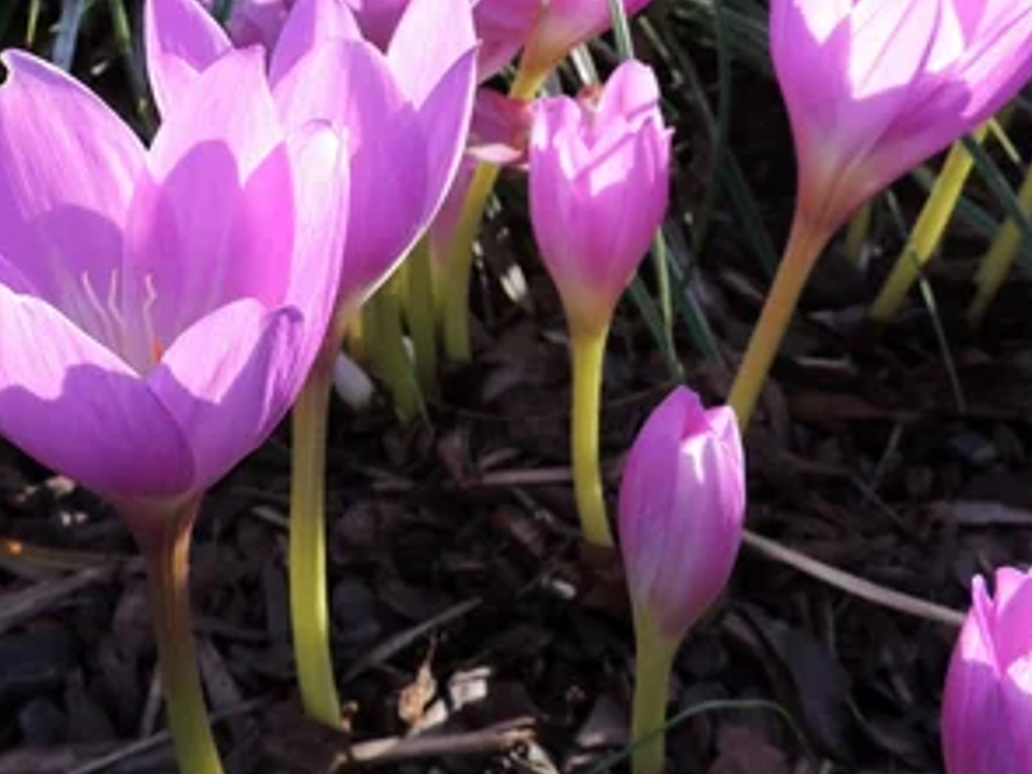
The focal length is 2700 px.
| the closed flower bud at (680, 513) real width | 1.8 centimetres. |
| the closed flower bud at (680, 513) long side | 3.7 centimetres. |
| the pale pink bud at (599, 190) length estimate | 4.2 centimetres. |
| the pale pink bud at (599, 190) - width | 2.1 centimetres. |
